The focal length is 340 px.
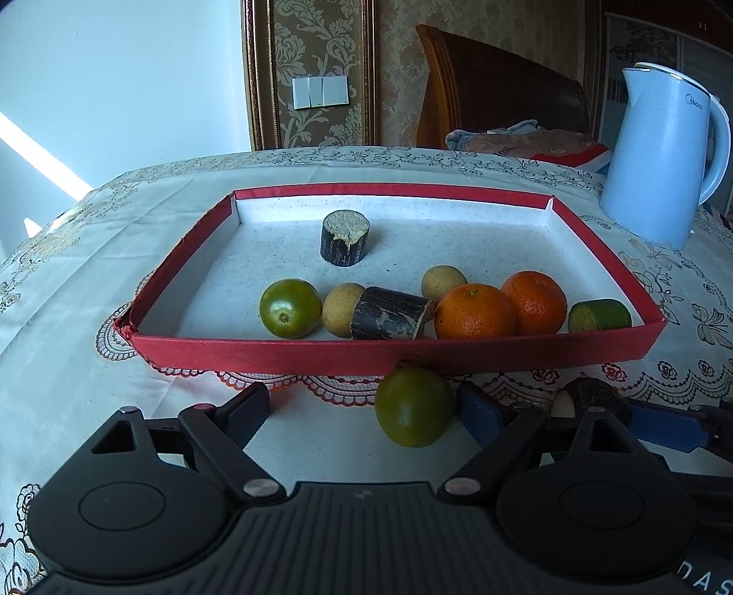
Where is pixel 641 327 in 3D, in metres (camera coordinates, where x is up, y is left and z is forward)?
(-0.013, -0.159, 0.148)

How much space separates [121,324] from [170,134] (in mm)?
778

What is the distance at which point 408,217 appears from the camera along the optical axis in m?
0.310

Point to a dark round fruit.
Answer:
(589, 395)

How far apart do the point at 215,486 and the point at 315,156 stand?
0.549 m

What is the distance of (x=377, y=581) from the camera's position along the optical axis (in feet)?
0.120

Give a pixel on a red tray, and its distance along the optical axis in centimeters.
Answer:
(393, 355), 15.1 centimeters

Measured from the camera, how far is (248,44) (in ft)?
2.039

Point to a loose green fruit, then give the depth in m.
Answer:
(413,406), 0.132 m

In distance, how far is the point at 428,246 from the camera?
0.273m

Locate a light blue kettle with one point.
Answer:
(664, 150)

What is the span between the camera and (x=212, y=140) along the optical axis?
76.6 centimetres

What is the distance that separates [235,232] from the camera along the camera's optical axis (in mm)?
300

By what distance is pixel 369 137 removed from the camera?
100.0 centimetres

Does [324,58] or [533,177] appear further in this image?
[324,58]

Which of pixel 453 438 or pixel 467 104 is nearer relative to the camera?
pixel 453 438

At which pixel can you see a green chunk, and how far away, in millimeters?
(600, 315), 161 millimeters

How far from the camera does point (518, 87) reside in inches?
49.52

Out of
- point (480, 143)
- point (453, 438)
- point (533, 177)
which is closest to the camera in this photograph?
point (453, 438)

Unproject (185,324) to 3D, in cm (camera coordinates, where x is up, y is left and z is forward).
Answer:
(-1.3, 11.6, 20.4)

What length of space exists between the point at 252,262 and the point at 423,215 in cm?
16.0

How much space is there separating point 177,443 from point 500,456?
0.090 m
